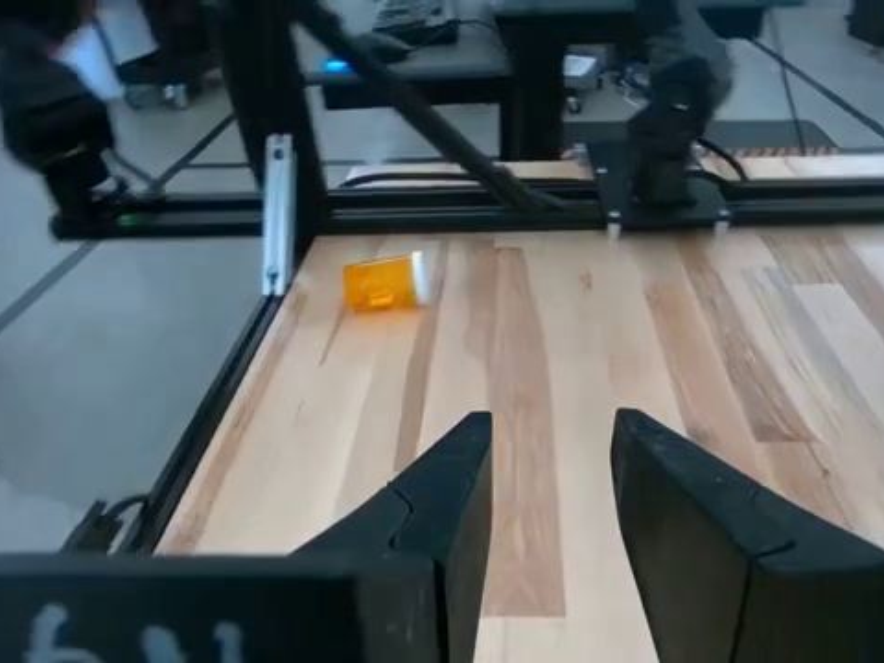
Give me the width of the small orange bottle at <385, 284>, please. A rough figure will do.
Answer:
Approximately 42 millimeters
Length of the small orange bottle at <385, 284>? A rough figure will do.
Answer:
Approximately 71 millimeters
